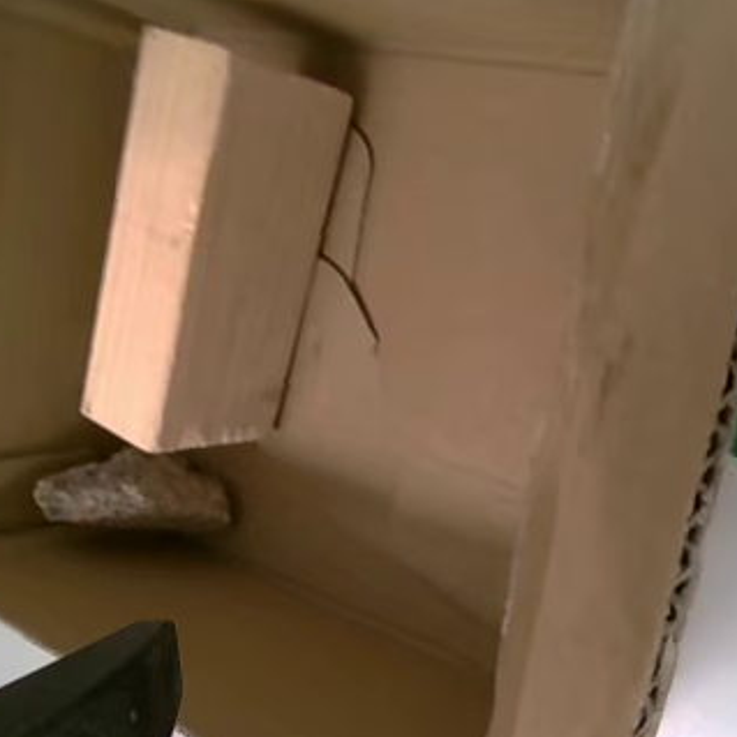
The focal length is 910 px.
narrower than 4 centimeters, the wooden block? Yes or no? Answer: no
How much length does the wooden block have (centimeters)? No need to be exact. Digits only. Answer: 12
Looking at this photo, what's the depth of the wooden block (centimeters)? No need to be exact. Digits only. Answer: 26
